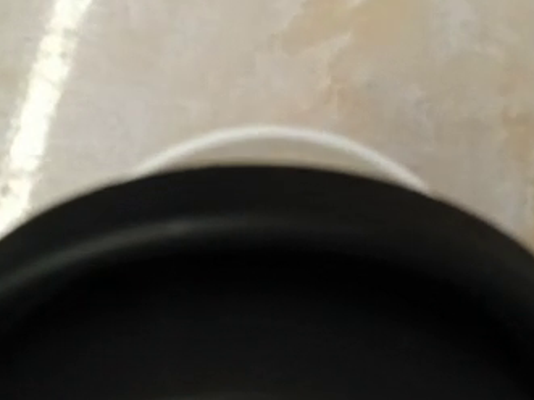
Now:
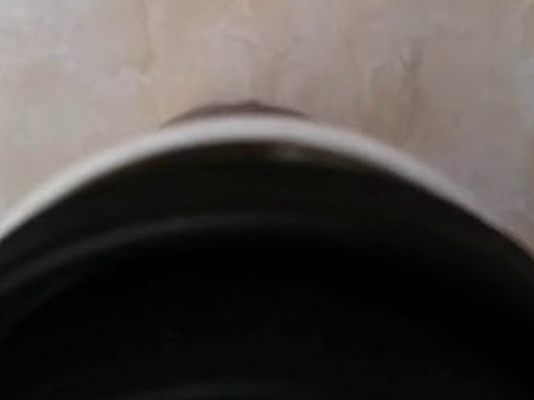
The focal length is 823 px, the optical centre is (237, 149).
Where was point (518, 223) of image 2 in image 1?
hidden
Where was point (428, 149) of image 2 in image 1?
hidden
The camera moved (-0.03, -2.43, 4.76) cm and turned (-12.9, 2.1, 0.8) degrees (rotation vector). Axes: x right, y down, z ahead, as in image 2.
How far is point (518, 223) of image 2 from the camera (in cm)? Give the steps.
In image 1: hidden, so can't triangulate
Estimated depth ≈ 21.0 cm
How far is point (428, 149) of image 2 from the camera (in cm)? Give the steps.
In image 1: hidden, so can't triangulate
Estimated depth ≈ 20.7 cm
